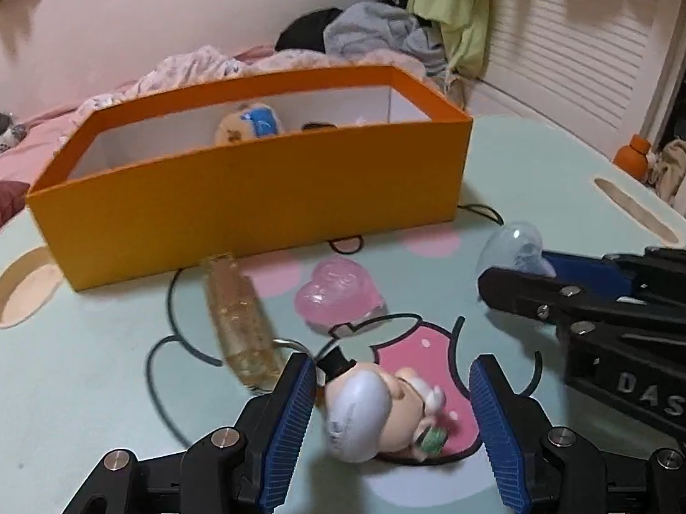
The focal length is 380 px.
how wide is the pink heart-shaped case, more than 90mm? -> No.
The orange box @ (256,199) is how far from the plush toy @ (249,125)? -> 96mm.
